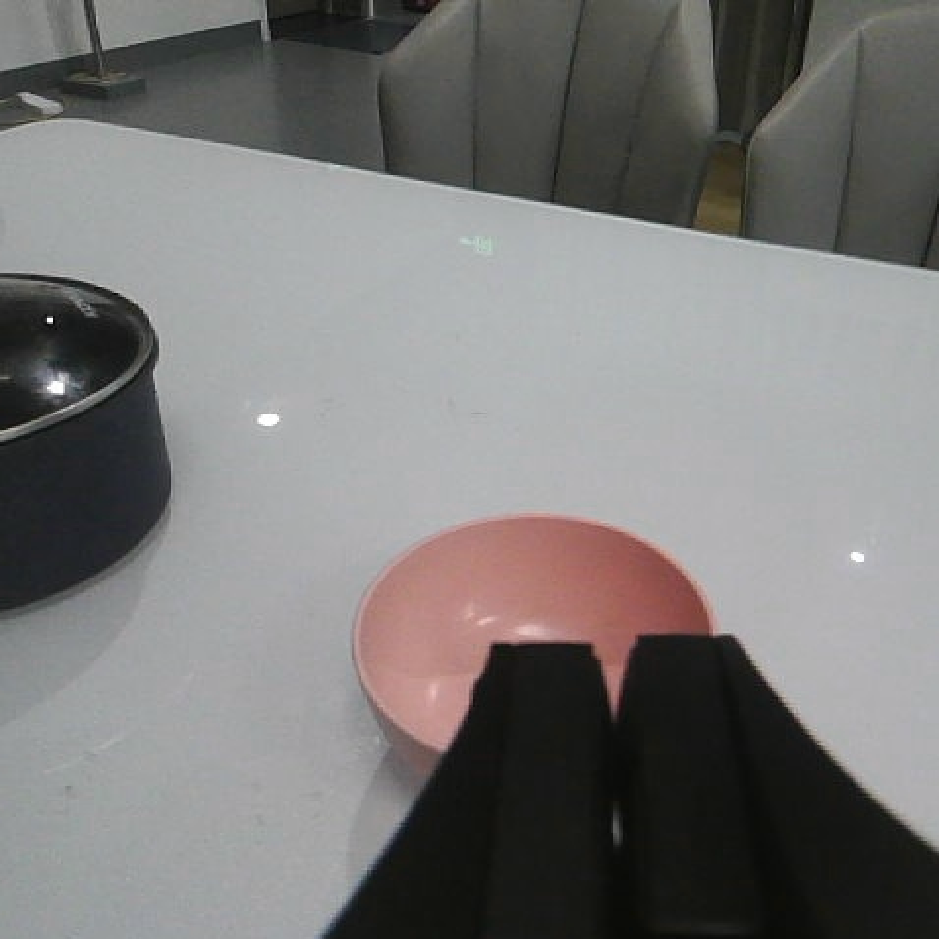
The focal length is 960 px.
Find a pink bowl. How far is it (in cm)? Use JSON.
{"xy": [521, 578], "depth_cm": 41.4}
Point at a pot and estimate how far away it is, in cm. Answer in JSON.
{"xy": [67, 441], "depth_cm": 40.3}
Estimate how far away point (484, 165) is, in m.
1.41
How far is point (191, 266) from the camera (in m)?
0.76
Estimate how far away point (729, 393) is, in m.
0.65
